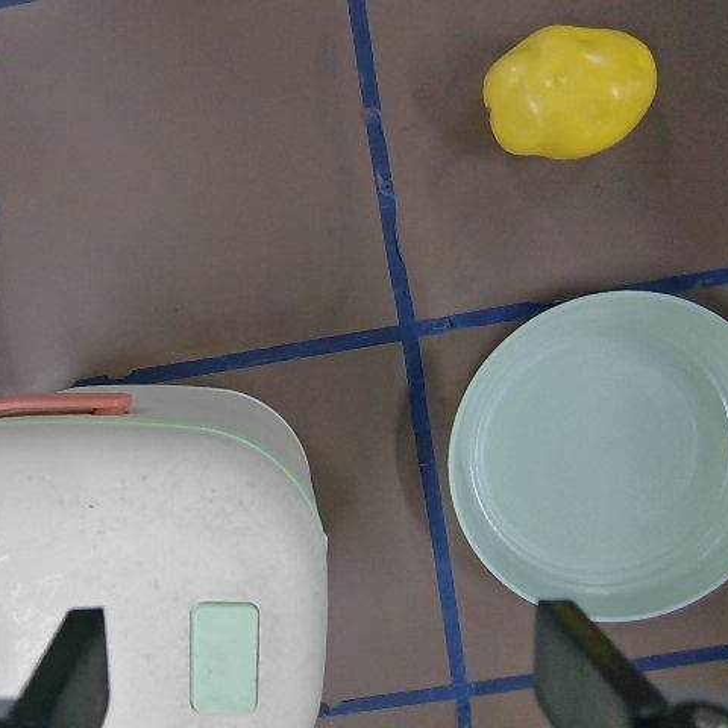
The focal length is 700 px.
In image coordinates, must the button move up or down to reach the green plate at (x=599, y=469)? -> up
Alignment check: must the green plate at (x=599, y=469) move left or right in the picture to be in line with the fixed gripper? -> left
Horizontally, is the button to the left or right of the gripper in the frame? -> left
